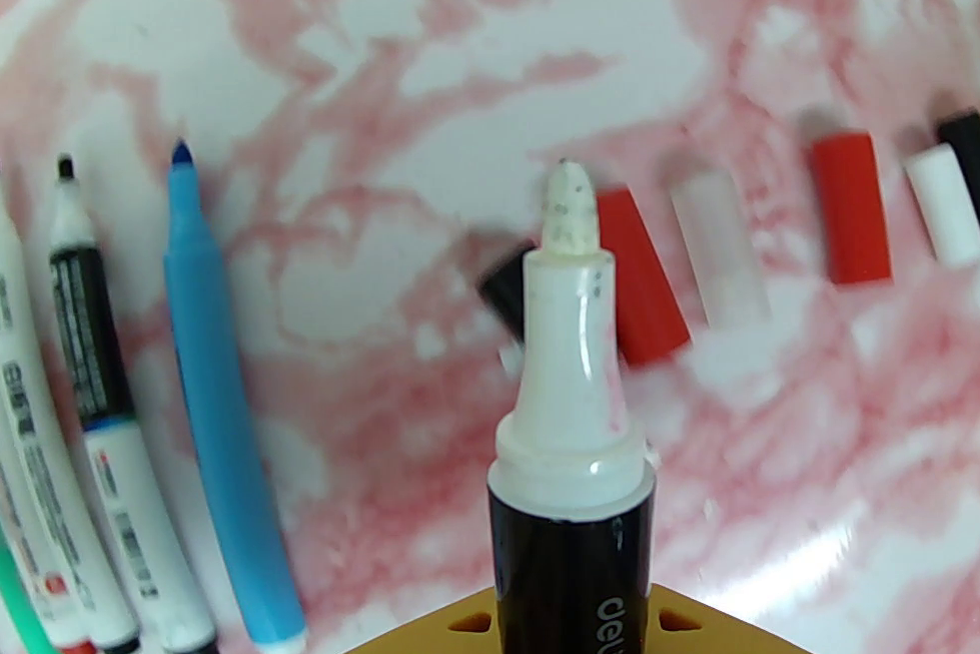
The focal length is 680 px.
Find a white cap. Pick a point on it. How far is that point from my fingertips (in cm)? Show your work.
Where the fingertips would meet: at (536, 589), depth ≈ 9.2 cm
White cap: at (708, 208), depth ≈ 15.5 cm
Ahead = object depth − fingertip depth = 15.5 − 9.2 = 6.3 cm
Right of the fingertips ≈ 3.7 cm
Down from the fingertips ≈ -6.2 cm
Distance = √(ahead² + right² + down²) = √(6.3² + 3.7² + (-6.2)²) = 9.6 cm
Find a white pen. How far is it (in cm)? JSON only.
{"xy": [161, 582], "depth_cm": 12.2}
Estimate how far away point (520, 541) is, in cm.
5.5
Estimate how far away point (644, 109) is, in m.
0.16
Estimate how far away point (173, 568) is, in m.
0.12
